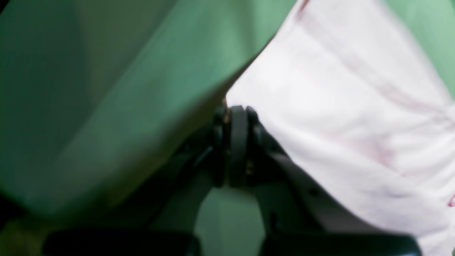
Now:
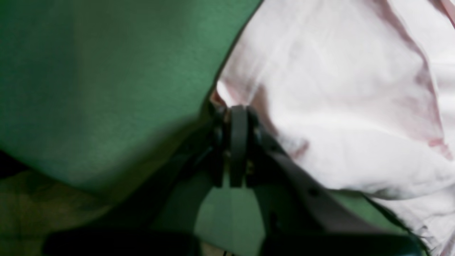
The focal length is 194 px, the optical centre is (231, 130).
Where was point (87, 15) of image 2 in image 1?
[108, 128]
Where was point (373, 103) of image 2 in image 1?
[315, 160]
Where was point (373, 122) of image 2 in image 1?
[318, 174]
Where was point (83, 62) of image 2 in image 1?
[104, 157]
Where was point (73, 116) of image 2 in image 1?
[96, 192]
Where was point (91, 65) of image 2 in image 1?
[110, 158]
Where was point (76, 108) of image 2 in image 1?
[99, 187]
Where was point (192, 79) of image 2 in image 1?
hidden
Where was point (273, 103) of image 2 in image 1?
hidden
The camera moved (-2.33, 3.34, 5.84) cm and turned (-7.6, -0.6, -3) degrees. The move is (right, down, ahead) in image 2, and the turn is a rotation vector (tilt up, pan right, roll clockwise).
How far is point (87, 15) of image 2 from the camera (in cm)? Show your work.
Match in image 1: (108, 128)
Lens distortion: small
Corrected for the turn = (108, 128) rotated by (7.6, 0.6, 3) degrees = (110, 96)
Parallax in y = 96 − 15 = 81 px
Pixels from centre = 96 − 130 = -34 px
Depth = (focal length × move down − pixels from centre × move ahead) ÷ parallax = (194 × 3.34 − (-34) × 5.84) ÷ 81 = (647.96 − (-198.56)) ÷ 81 = 846.52 ÷ 81 = 10.5 cm
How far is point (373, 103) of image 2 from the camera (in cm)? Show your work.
Match in image 1: (315, 160)
Lens distortion: small
Corrected for the turn = (315, 160) rotated by (7.6, 0.6, 3) degrees = (315, 138)
Parallax in x = 315 − 373 = -58 px
Pixels from centre = 315 − 231 = 84 px
Depth = (focal length × move right − pixels from centre × move ahead) ÷ parallax = (194 × (-2.33) − 84 × 5.84) ÷ (-58) = (-452.02 − 490.56) ÷ (-58) = -942.58 ÷ (-58) = 16.3 cm
